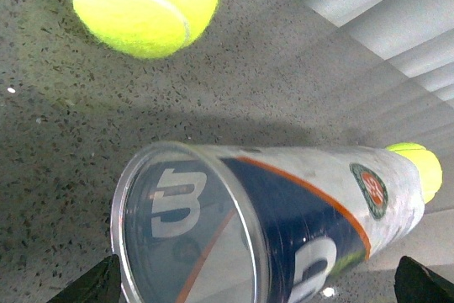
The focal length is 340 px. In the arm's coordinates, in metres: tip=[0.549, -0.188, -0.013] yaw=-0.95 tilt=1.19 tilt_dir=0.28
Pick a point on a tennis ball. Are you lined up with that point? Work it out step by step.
Tennis ball: at (146, 25)
Spot straight below the gripper: (253, 270)
Gap right in the image ≈ -0.043 m
Gap up in the image ≈ 0.095 m
Image right, in the arm's axes = (cos(yaw), sin(yaw)) = (cos(-0.95), sin(-0.95)) = (0.582, -0.813)
Image up, in the arm's axes = (-sin(yaw), cos(yaw)) = (0.813, 0.582)
Move = gap right × image right + gap up × image up = -0.043 × (0.582, -0.813) + 0.095 × (0.813, 0.582) = (0.052, 0.090) m
Target = tip + move = (0.549, -0.188) + (0.052, 0.090) = (0.601, -0.098) m
Distance to move = √(0.052² + 0.090²) = 0.104 m
Lined up (within 0.02 m)? 0.104 ≥ 0.02, so no
